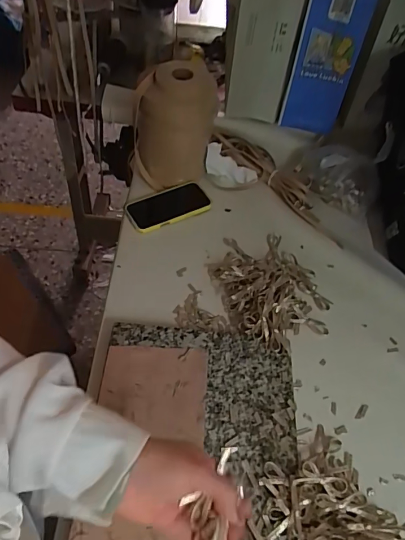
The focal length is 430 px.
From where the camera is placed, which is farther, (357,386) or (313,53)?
(313,53)

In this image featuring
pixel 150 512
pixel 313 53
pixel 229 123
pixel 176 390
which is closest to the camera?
pixel 150 512

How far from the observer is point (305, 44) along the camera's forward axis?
77.6 centimetres

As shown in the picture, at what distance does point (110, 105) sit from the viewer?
1.005 meters

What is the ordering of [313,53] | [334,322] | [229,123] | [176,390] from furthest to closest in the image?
[229,123] → [313,53] → [334,322] → [176,390]

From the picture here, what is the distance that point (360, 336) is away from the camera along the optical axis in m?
0.712

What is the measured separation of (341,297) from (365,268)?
9.2 centimetres

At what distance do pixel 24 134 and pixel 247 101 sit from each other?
1785mm

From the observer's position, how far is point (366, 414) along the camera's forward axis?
0.622 metres

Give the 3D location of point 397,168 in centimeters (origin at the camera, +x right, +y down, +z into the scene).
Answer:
(36.0, -18.6, 81.6)

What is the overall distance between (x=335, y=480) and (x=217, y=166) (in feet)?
2.060

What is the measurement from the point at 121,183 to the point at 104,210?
147 mm

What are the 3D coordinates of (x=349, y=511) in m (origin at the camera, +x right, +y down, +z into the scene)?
(0.184, 0.302, 0.520)

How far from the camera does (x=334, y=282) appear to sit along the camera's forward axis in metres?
0.778

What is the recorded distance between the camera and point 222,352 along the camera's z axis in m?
0.649

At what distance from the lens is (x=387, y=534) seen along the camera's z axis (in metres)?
0.491

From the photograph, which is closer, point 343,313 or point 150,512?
point 150,512

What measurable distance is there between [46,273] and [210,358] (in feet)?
3.985

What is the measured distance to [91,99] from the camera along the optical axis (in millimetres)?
1020

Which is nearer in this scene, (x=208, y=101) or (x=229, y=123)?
(x=208, y=101)

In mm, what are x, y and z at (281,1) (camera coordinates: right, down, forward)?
(128, -435, 734)

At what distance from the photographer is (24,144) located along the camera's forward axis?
2.275 metres

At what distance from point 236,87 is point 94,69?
1.421ft
